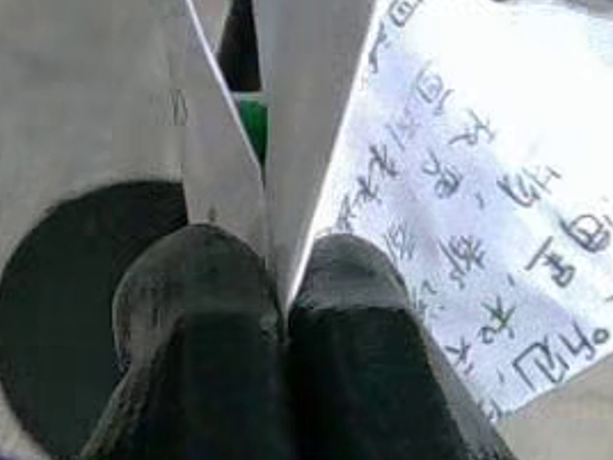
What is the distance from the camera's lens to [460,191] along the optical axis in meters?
0.119

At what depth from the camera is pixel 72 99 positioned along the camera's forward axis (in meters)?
0.864

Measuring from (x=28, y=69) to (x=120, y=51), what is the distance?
94 millimetres

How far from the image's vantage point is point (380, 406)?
0.212ft

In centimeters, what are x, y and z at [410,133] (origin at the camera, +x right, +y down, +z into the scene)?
(1.3, -1.2, 12.1)

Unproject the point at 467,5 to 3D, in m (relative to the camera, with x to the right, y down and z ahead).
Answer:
(0.020, -0.029, 0.121)

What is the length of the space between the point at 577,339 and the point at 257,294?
59mm

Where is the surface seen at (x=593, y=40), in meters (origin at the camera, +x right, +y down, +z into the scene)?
(0.036, -0.024, 0.122)

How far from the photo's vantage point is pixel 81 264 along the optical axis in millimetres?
770

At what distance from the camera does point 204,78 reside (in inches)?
4.35

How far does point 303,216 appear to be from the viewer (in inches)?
3.31

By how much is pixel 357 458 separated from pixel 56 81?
2.821ft

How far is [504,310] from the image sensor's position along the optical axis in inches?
4.75

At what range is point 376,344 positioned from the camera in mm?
70

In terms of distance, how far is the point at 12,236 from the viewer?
30.76 inches

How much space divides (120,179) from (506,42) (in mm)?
741
